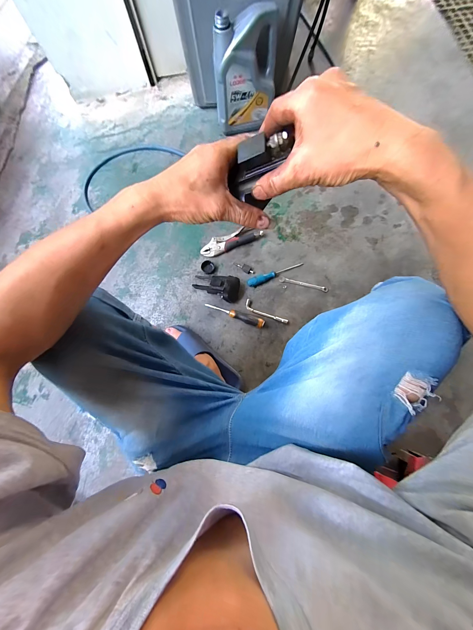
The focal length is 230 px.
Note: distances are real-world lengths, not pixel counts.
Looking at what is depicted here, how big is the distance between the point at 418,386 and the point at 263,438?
0.673 ft

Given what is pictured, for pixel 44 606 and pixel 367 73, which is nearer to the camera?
pixel 44 606

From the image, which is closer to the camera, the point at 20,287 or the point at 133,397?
the point at 20,287

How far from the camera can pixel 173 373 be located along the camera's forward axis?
14.03 inches

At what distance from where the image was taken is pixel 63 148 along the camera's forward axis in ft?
3.33

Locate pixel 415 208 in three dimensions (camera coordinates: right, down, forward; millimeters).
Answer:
(155, -92, 202)

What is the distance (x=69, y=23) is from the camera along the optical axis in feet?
2.68

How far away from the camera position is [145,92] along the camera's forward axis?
1.00 m

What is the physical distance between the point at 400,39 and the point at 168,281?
1385 millimetres

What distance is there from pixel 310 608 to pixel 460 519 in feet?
0.38

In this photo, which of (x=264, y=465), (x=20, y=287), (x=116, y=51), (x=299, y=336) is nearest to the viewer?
(x=20, y=287)

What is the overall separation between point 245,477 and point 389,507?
16.8 cm

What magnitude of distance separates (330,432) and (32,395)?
894 mm

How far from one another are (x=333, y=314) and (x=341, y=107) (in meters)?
0.22

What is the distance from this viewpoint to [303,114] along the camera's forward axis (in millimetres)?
196

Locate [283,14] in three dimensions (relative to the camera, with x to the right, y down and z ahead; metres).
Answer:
(0.134, -0.859, 0.668)

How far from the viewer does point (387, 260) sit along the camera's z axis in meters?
0.77

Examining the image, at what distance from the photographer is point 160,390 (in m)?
0.35

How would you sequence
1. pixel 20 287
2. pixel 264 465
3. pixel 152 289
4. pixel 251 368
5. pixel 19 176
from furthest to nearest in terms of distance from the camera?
pixel 19 176
pixel 152 289
pixel 251 368
pixel 264 465
pixel 20 287

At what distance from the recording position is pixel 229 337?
73.2 centimetres

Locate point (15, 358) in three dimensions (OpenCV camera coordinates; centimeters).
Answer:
(-21.1, 4.2, 22.3)

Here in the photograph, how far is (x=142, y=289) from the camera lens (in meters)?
0.79

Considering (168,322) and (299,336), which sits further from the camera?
(168,322)
